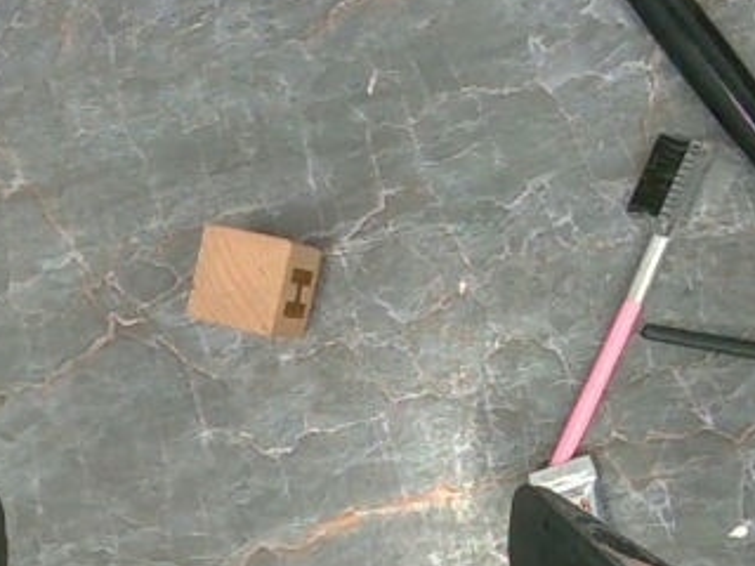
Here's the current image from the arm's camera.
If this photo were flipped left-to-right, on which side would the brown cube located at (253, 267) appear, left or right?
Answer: right
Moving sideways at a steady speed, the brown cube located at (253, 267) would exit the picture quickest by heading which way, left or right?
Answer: left
